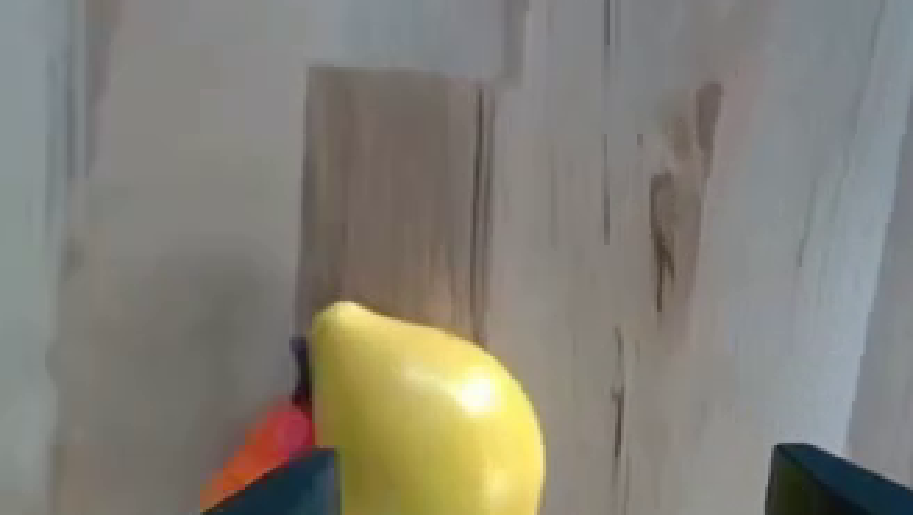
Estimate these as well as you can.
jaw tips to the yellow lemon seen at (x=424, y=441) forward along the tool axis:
55 millimeters
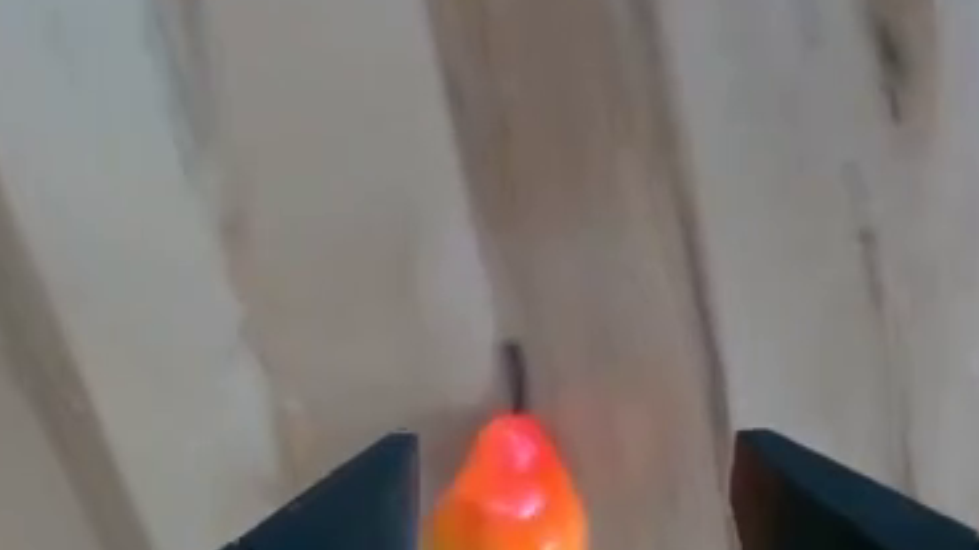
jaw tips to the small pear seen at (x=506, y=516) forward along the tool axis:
42 millimeters
